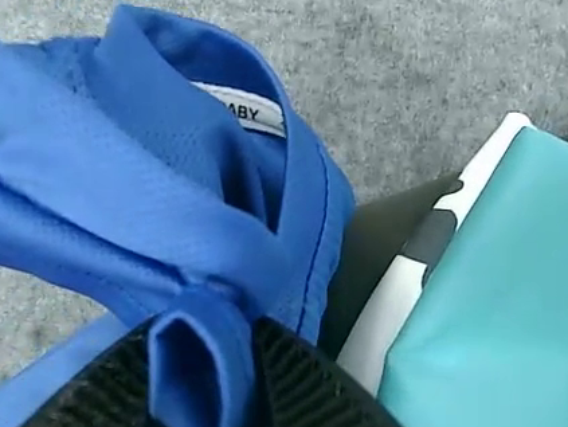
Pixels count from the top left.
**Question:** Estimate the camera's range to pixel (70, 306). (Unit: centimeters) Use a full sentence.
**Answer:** In this image, the depth of pixel (70, 306) is roughly 22.5 centimeters.

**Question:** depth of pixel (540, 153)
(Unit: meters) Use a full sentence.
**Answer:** Along the camera's viewing axis, pixel (540, 153) is 0.186 meters out.

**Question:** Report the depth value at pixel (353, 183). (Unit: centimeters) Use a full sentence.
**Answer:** The depth of pixel (353, 183) is 23.7 centimeters.

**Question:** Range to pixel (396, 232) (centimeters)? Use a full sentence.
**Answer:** The estimated depth of pixel (396, 232) from the camera is 22.6 centimeters.

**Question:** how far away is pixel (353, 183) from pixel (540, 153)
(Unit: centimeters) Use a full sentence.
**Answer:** Pixel (353, 183) lies at a distance from pixel (540, 153) of about 7.1 centimeters.

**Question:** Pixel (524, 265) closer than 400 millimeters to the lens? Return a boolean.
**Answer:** true

